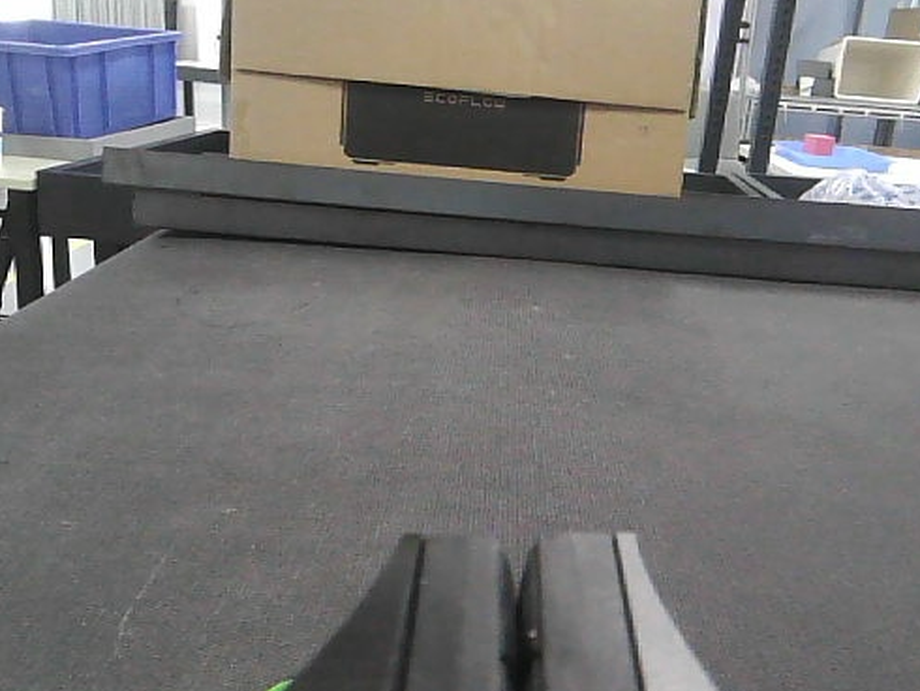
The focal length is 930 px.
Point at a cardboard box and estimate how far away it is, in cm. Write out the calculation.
Location: (468, 62)
Opposite edges: (230, 47), (698, 89)
Apparent span = sqrt((698 - 230)**2 + (89 - 47)**2) = 470 px
Physical span ~ 45.8 cm
Distance from the camera = focal length * physical span / apparent span = 930 * 45.8 / 470 = 90.6 cm
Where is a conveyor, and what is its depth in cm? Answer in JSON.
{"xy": [487, 391], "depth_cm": 60.6}
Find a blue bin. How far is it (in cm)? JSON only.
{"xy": [51, 79], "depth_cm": 139.5}
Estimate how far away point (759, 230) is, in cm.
91.7
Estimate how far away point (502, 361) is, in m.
0.66
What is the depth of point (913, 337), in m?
0.80
